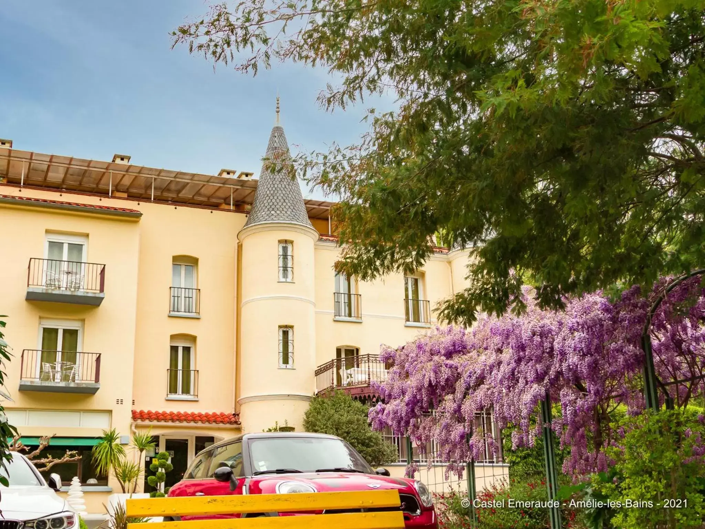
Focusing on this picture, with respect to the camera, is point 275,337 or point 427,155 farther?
point 275,337

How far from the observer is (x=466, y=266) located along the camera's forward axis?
1048 centimetres

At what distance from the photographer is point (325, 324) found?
27391 millimetres

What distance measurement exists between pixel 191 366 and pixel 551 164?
21.1 meters

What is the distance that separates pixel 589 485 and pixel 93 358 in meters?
18.2

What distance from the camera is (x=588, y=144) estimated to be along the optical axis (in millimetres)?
6184

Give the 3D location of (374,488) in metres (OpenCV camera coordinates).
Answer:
(0.21, 2.08, 7.16)

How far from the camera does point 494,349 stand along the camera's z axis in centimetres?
1291

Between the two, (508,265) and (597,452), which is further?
(597,452)

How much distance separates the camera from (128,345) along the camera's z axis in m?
24.2

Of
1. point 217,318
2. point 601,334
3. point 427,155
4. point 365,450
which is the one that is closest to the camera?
point 427,155

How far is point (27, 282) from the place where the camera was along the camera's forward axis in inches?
931

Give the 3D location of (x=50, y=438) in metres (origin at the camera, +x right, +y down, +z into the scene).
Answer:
(-8.23, 4.73, 20.94)

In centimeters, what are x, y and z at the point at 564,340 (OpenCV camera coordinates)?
(306, 109, 1111)

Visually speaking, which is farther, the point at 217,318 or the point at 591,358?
the point at 217,318

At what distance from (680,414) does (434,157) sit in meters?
3.74

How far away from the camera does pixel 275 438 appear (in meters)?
8.44

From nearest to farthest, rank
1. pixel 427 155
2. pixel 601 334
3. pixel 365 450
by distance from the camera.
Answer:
pixel 427 155 < pixel 601 334 < pixel 365 450

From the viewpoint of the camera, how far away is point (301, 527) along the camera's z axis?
5.11 meters

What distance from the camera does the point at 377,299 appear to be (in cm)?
2850

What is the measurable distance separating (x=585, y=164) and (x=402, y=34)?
211 centimetres

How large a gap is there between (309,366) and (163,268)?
603 centimetres

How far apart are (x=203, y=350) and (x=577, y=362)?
56.7 feet
